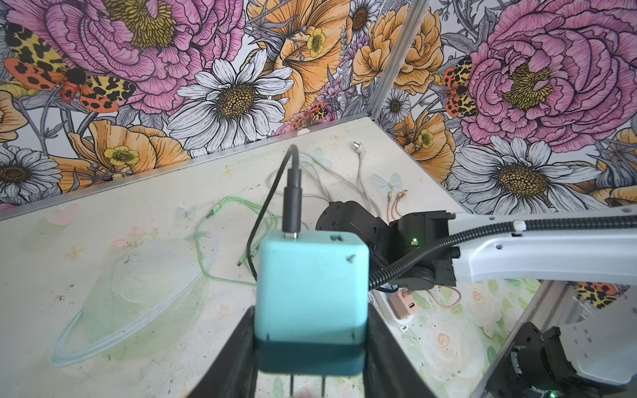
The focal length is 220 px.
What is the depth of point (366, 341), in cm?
8.3
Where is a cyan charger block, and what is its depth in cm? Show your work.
Position in the image: (310, 311)
Opposite edges: (256, 299), (367, 305)
Size in the image = √((367 - 256)² + (305 - 299)²) = 111 px
True size ≈ 3.9 cm
Distance = focal length × true size / size in the image = 220 × 3.9 / 111 = 7.7 cm
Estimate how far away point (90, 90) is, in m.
0.408
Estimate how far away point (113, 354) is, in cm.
35.2
